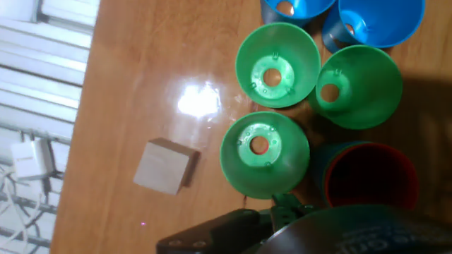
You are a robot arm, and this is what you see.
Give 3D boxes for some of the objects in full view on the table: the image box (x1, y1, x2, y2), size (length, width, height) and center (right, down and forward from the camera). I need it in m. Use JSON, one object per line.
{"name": "wooden block", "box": [133, 138, 199, 195], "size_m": [0.053, 0.052, 0.053], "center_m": [-0.064, 0.043, 0.366]}
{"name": "green plastic cup", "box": [236, 23, 321, 108], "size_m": [0.079, 0.074, 0.084], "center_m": [0.052, -0.060, 0.340]}

